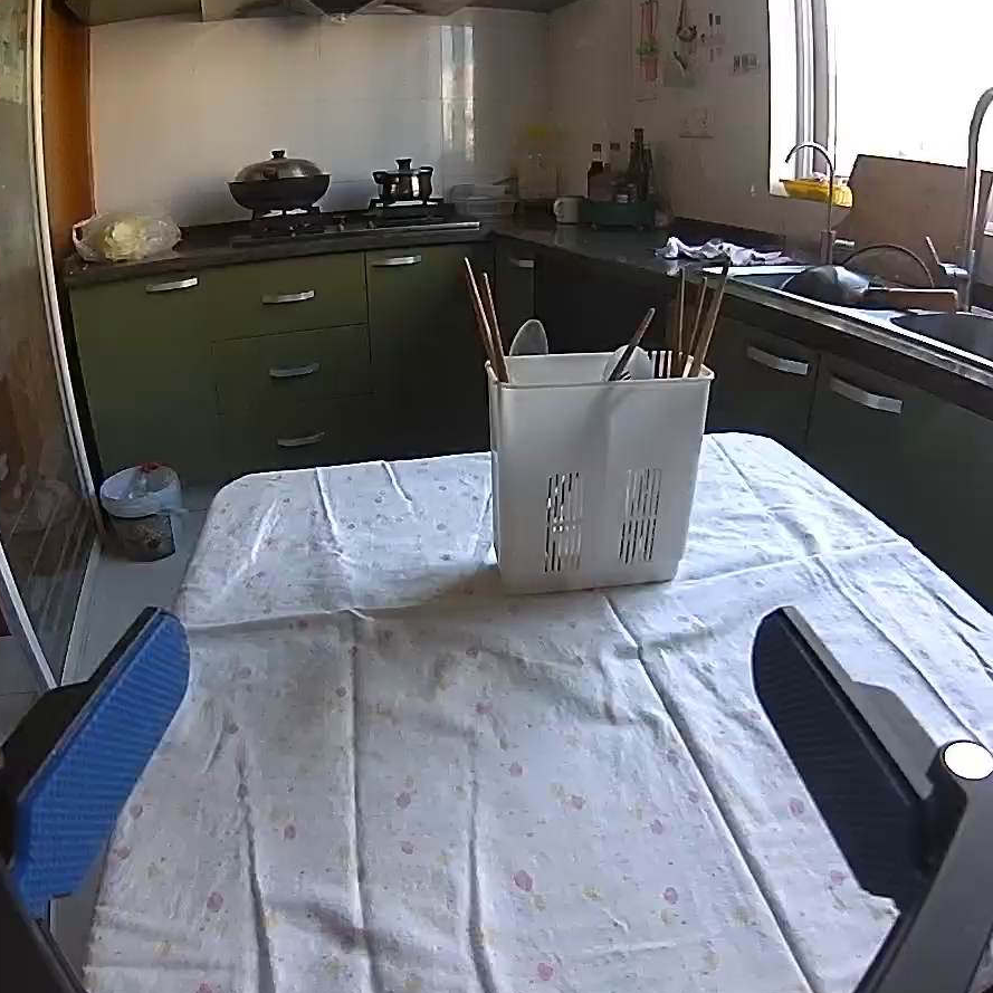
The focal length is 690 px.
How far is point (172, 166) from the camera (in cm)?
212.3
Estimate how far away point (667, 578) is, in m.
0.48
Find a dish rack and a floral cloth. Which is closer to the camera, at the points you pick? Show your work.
Dish rack: pixel (595, 467), depth ≈ 44.0 cm
Floral cloth: pixel (533, 840), depth ≈ 28.4 cm
Depths: 28.4 < 44.0
Answer: floral cloth
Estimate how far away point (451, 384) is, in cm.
219.6
